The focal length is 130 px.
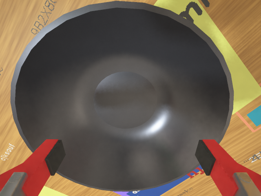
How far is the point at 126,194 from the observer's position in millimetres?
229

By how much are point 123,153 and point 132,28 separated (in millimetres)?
137

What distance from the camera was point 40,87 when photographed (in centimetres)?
10.3

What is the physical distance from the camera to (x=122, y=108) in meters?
0.149

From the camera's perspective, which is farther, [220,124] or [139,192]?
[139,192]

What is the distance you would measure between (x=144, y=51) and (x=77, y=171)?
13.8cm

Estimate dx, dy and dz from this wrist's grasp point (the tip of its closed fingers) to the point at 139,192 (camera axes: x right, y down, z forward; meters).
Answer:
(0.016, 0.131, 0.134)

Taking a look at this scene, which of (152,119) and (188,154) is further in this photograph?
(152,119)

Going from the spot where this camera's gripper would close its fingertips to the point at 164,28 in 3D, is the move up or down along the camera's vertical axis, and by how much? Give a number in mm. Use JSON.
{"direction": "up", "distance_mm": 81}

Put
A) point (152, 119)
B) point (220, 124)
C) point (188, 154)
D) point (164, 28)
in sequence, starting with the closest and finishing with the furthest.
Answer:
point (164, 28) < point (220, 124) < point (188, 154) < point (152, 119)

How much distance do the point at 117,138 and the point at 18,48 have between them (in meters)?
0.140

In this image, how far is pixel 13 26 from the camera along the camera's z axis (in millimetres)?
115

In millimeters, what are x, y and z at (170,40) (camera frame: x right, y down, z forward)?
(29, -41, 92)

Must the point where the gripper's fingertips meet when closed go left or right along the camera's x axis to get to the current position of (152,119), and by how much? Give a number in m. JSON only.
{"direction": "right", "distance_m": 0.027}

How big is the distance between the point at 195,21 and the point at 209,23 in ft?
0.042

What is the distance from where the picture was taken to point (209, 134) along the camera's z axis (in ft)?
0.388

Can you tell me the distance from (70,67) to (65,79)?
0.014 m

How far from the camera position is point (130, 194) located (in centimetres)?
22.9

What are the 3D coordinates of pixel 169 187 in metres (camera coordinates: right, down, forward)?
(0.068, 0.156, 0.223)

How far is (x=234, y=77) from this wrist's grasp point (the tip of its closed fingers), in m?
0.136

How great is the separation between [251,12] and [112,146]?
194 millimetres

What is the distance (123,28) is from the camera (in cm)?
8.9

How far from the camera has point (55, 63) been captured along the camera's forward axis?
0.099m

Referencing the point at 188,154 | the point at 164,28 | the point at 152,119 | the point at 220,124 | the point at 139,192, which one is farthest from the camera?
the point at 139,192

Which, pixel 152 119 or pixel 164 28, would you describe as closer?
pixel 164 28

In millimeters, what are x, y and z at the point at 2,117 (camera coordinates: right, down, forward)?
(-154, 23, 155)

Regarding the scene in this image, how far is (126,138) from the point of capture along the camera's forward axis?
0.164m
